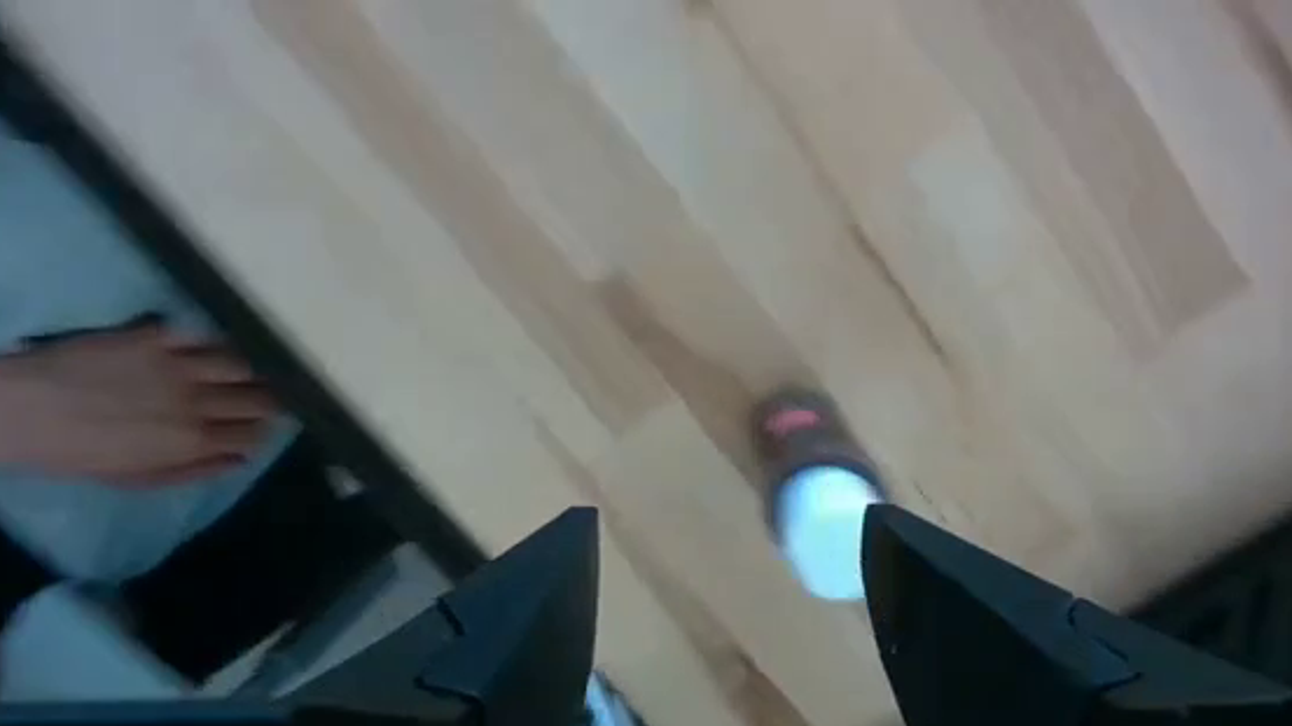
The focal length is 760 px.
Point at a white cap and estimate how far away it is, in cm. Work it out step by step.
Position in the image: (828, 493)
Edge pixels: (812, 591), (836, 467)
Size in the image = sqrt((836 - 812)**2 + (591 - 467)**2) = 126 px
Real size ~ 3.1 cm
Distance = focal length * real size / size in the image = 760 * 3.1 / 126 = 18.7 cm
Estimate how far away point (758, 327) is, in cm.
26.7
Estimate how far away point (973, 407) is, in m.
0.271
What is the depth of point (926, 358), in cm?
26.8
